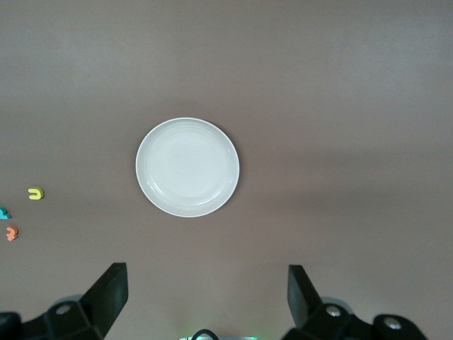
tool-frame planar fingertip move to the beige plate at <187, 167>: 0.07 meters left / 0.02 meters up.
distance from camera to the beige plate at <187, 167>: 0.55 meters.
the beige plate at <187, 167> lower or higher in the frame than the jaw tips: Higher.
